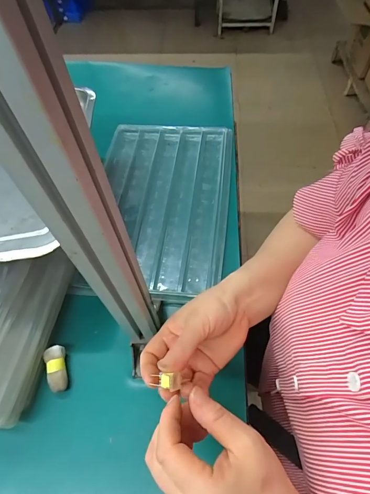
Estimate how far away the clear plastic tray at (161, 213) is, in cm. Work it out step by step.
Edge pixels: (168, 126), (168, 301)
Real size ≈ 27.6 cm
Size in pixels = 301 - 126 = 175 px
Focal length ≈ 320 px
Depth = focal length · real size / size in pixels = 320 · 27.6 / 175 = 50.5 cm
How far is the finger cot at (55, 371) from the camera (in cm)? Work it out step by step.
Edge pixels: (53, 345), (58, 392)
Real size ≈ 5.5 cm
Size in pixels = √((58 - 53)² + (392 - 345)²) = 47 px
Depth = focal length · real size / size in pixels = 320 · 5.5 / 47 = 37.4 cm
